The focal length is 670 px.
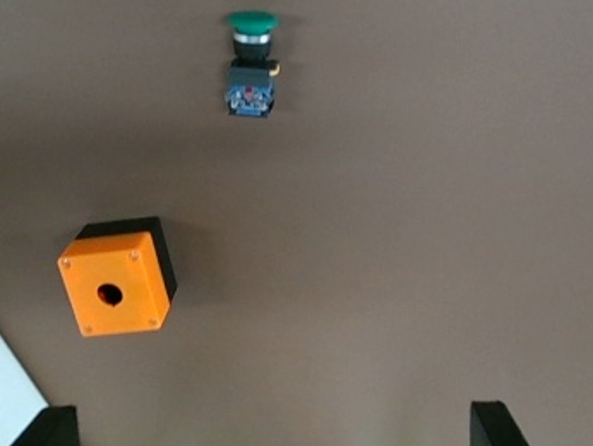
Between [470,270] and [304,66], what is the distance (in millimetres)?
240

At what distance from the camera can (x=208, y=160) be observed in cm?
57.5

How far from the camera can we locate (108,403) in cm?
70.8

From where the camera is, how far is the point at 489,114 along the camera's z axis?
0.537 metres

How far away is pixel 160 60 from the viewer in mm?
538

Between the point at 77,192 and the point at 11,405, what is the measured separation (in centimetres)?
22.1

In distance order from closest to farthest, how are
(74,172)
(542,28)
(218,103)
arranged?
(542,28), (218,103), (74,172)

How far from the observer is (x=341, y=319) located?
25.17 inches

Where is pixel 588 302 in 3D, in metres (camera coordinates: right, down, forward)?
(0.271, 0.074, 0.611)

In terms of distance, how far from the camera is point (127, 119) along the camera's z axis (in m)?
0.564

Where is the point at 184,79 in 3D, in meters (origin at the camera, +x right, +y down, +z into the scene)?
(-0.093, -0.119, 0.544)

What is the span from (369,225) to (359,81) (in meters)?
0.132

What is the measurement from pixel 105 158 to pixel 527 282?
1.296 feet

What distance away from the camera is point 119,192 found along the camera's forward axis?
0.596 meters

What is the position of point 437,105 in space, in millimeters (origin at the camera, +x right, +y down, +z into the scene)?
(117, -97, 538)

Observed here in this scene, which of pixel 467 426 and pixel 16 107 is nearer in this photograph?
pixel 16 107

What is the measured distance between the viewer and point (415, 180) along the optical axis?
570 millimetres

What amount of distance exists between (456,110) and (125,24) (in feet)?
0.911

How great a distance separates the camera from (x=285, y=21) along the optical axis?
1.694 feet

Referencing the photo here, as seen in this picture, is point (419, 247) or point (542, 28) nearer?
point (542, 28)

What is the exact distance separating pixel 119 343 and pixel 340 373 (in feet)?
0.724

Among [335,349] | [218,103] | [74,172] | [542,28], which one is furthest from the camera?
[335,349]

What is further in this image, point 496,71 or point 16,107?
point 16,107
